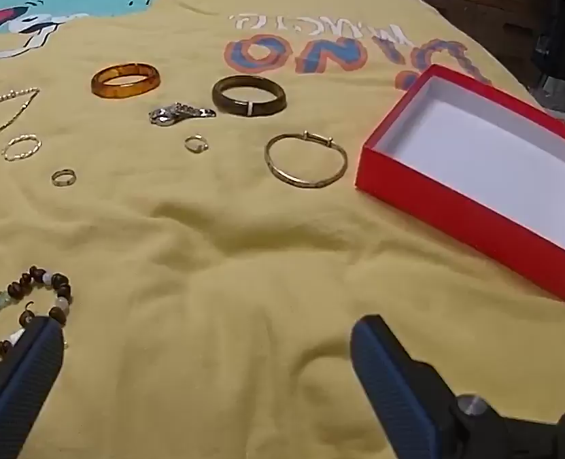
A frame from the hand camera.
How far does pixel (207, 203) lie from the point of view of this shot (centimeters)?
around 28.8 centimeters
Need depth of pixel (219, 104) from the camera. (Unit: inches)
around 15.4 inches
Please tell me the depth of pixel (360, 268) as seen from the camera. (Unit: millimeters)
around 268 millimeters
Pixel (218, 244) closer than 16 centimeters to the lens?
nope
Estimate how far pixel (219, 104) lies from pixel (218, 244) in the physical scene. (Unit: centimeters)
around 17.6 centimeters
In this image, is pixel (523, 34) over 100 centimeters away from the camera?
yep
